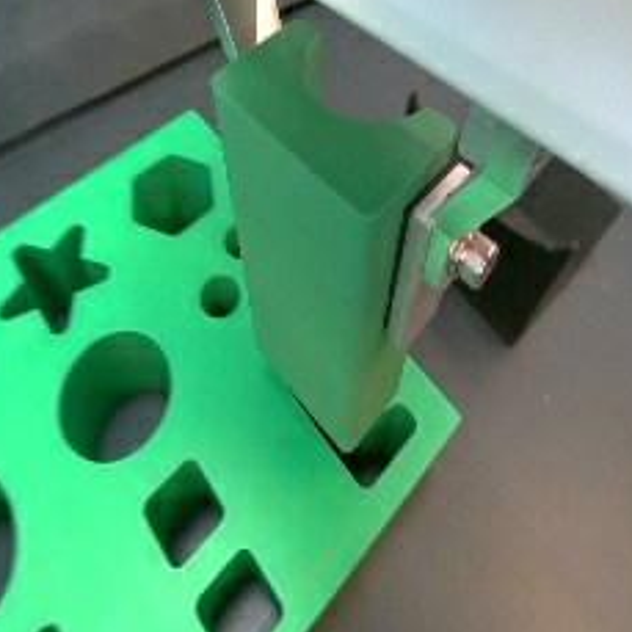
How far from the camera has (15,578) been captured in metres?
0.167

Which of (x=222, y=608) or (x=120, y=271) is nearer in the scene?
(x=222, y=608)

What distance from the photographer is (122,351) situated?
0.229 meters

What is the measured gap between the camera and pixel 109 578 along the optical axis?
0.558ft

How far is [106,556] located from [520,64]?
0.189m

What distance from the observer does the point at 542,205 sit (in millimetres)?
326

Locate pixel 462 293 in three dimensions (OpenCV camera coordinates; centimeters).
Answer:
(10.2, -1.1, 30.5)

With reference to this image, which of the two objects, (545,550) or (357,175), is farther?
(545,550)

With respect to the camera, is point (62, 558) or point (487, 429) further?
point (487, 429)

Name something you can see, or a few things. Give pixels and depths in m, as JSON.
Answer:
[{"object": "board", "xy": [128, 500], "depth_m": 0.183}]

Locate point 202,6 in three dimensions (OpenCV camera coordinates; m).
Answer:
(-0.103, -0.212, 0.395)

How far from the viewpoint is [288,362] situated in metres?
0.179

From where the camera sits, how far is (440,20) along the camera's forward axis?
0.246 ft

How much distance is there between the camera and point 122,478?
18.7 centimetres

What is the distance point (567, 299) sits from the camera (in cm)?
30.9

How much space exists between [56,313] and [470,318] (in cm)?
27.2

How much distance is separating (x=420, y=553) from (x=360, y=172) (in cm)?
17.9

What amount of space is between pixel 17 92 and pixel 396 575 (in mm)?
378
